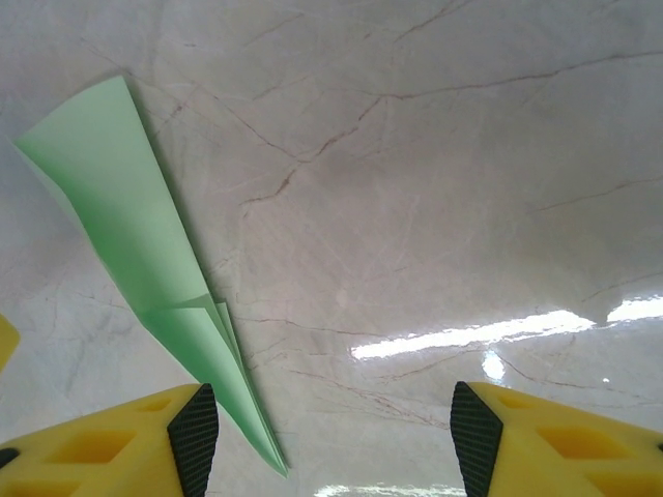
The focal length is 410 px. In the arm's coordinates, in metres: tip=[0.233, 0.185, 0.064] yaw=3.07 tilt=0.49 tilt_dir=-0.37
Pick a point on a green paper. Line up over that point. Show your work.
Green paper: at (90, 154)
Where the gripper would land: (406, 305)
Error right in the image ~ -0.154 m
Error up in the image ~ 0.048 m
Image right, in the arm's axes = (cos(yaw), sin(yaw)) = (cos(3.07), sin(3.07)) = (-0.997, 0.072)
Image up, in the arm's axes = (-sin(yaw), cos(yaw)) = (-0.072, -0.997)
Move = error right * image right + error up * image up = -0.154 * (-0.997, 0.072) + 0.048 * (-0.072, -0.997) = (0.150, -0.059) m
Goal = tip + move = (0.233, 0.185) + (0.150, -0.059) = (0.383, 0.126) m
Distance to move = sqrt(0.150**2 + (-0.059)**2) = 0.161 m
Lined up already (within 0.02 m)? 0.161 >= 0.02, so no
